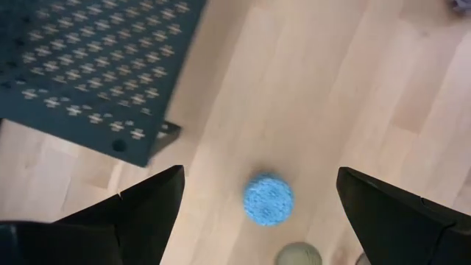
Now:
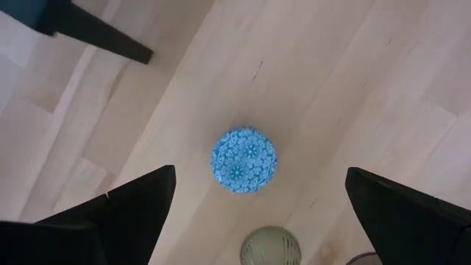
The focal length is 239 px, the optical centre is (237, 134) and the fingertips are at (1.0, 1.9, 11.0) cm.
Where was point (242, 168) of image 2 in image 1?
[269, 207]
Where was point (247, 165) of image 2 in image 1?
[272, 204]
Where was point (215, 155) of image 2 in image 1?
[247, 202]
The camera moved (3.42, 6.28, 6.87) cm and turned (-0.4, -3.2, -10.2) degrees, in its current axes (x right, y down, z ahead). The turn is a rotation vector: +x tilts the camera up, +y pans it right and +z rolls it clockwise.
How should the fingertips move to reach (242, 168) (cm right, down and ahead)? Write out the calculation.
In image 1: (269, 207)
Lens distortion: small
Without the rotation = (269, 207) rotated by (0.4, 3.2, 10.2) degrees = (269, 211)
Parallax in y = 211 - 168 = 43 px
Pixels from centre = 211 - 134 = 77 px
Depth = (focal length * move down - pixels from centre * move ahead) / parallax = (239 * 6.28 - 77 * 6.87) / 43 = (1500.92 - 528.99) / 43 = 971.93 / 43 = 22.6 cm
Right of the camera = (x - centre x) * depth / focal length = (242 - 237) * 22.6 / 239 = 0.5 cm
Down from the camera = (y - centre y) * depth / focal length = (168 - 134) * 22.6 / 239 = 3.2 cm
Offset = (right, down, depth) - fingertips = (0.5, 3.2, 22.6) - (1.0, 1.9, 11.0) = (-0.5, 1.3, 11.6) cm
If I closed now, would that point be between the fingertips? no
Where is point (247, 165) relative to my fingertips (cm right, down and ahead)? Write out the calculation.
In image 1: (272, 204)
Lens distortion: small
Without the rotation = (272, 204) rotated by (0.4, 3.2, 10.2) degrees = (273, 209)
Parallax in y = 209 - 165 = 44 px
Pixels from centre = 209 - 134 = 75 px
Depth = (focal length * move down - pixels from centre * move ahead) / parallax = (239 * 6.28 - 75 * 6.87) / 44 = (1500.92 - 515.25) / 44 = 985.67 / 44 = 22.4 cm
Right of the camera = (x - centre x) * depth / focal length = (247 - 237) * 22.4 / 239 = 0.9 cm
Down from the camera = (y - centre y) * depth / focal length = (165 - 134) * 22.4 / 239 = 2.9 cm
Offset = (right, down, depth) - fingertips = (0.9, 2.9, 22.4) - (1.0, 1.9, 11.0) = (-0.1, 1.0, 11.4) cm
If I closed now, would that point be between the fingertips? no
